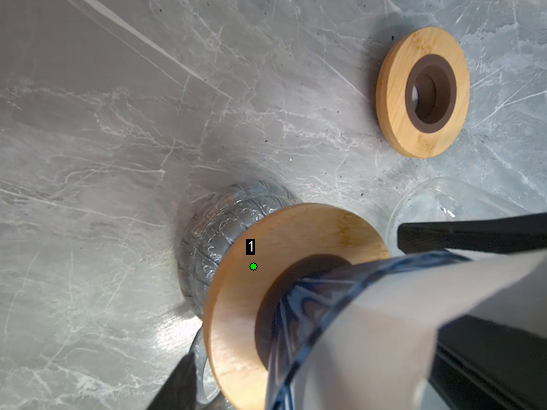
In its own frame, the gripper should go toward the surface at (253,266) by 0.1 inches left and 0.5 inches up.
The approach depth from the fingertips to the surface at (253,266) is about 1.4 inches.
